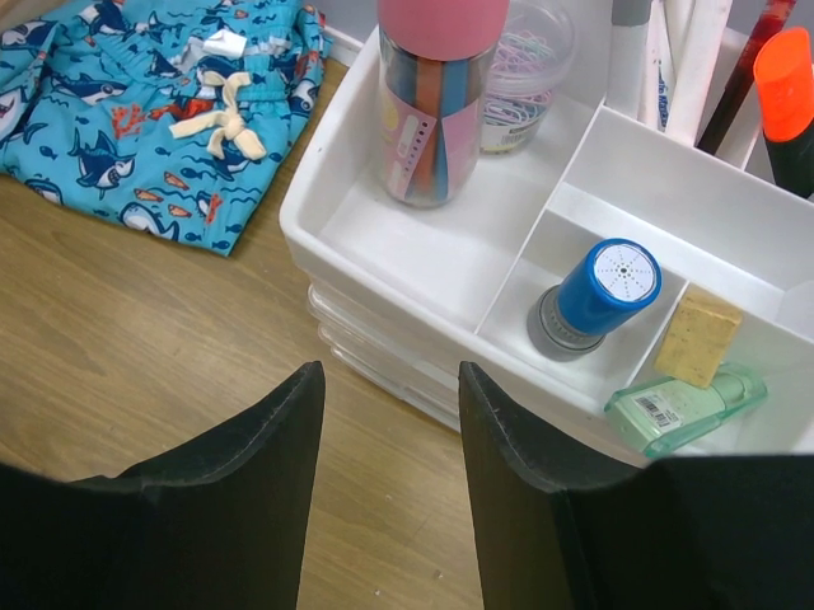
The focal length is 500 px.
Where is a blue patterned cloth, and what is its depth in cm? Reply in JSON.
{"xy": [99, 75], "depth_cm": 49.0}
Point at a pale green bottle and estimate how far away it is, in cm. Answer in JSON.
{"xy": [659, 416], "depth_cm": 18.1}
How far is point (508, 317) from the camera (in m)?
0.230
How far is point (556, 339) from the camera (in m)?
0.211
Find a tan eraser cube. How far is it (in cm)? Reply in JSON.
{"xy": [705, 323], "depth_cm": 18.9}
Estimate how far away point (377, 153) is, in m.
0.233
